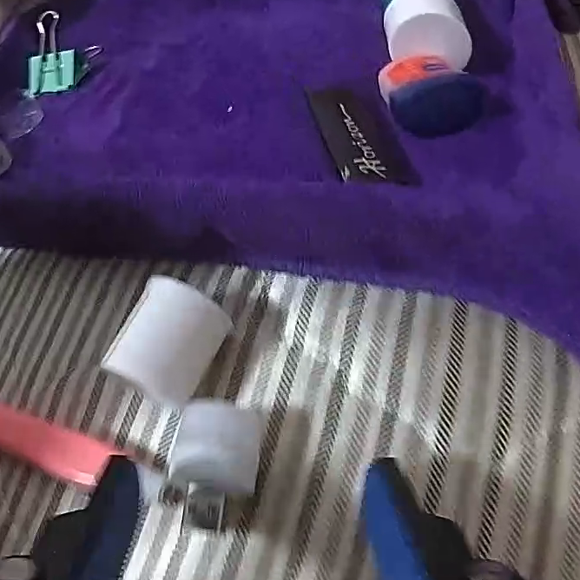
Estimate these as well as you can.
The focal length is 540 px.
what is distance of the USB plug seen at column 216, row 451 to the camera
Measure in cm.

13 centimeters

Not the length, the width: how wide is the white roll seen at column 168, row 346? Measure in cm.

3 centimeters

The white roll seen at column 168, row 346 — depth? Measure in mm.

148 millimeters

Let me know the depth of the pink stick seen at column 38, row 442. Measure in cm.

16 centimeters

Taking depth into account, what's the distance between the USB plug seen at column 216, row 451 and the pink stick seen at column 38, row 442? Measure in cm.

7 centimeters

